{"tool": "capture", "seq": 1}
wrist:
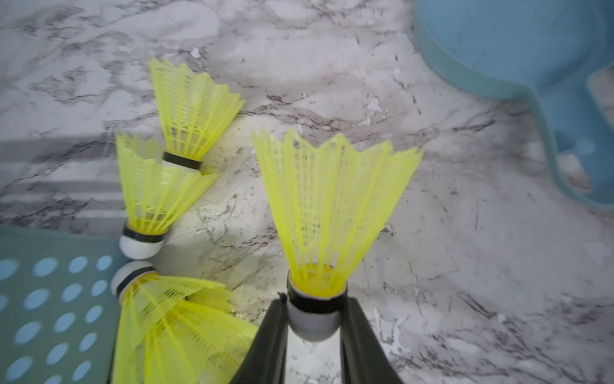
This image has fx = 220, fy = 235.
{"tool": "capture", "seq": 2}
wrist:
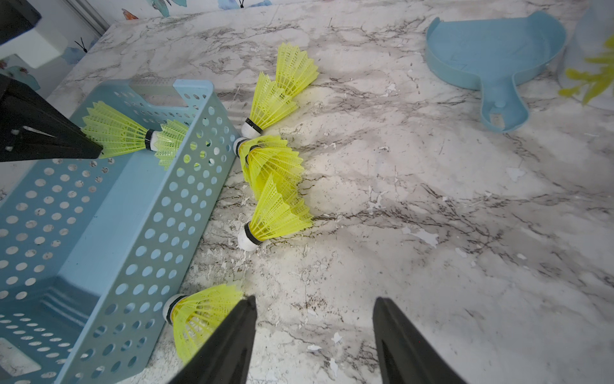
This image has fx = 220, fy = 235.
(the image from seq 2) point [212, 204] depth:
26.9 centimetres
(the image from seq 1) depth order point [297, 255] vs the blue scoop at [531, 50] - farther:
the blue scoop at [531, 50]
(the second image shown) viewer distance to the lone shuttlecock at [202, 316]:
18.9 centimetres
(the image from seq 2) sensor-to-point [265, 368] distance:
19.5 centimetres
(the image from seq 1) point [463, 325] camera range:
13.2 centimetres
